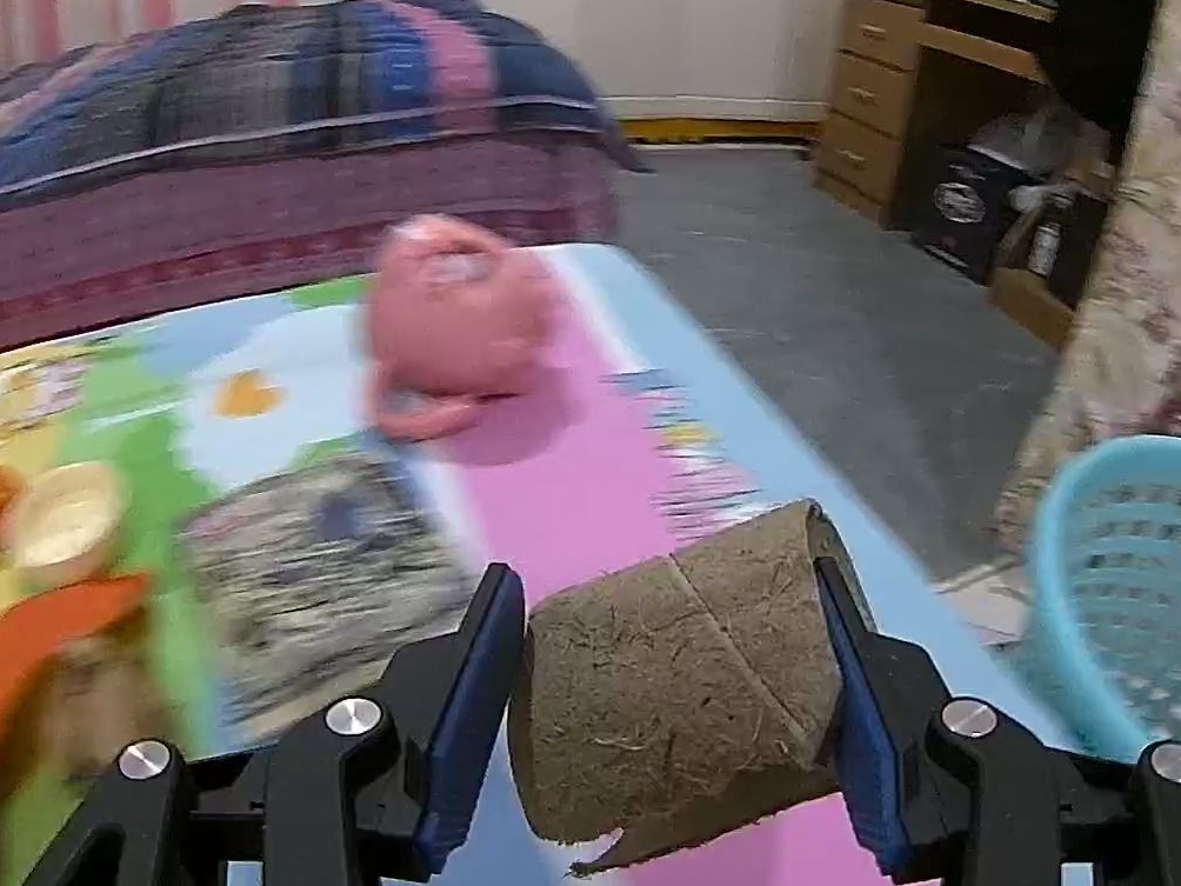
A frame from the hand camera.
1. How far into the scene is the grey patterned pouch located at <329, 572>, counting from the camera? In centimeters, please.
22.6 cm.
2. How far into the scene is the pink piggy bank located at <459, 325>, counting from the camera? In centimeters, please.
30.0 cm.
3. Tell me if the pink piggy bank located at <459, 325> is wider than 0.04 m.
Yes.
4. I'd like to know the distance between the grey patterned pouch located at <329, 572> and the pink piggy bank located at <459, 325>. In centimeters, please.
12.0 cm or so.
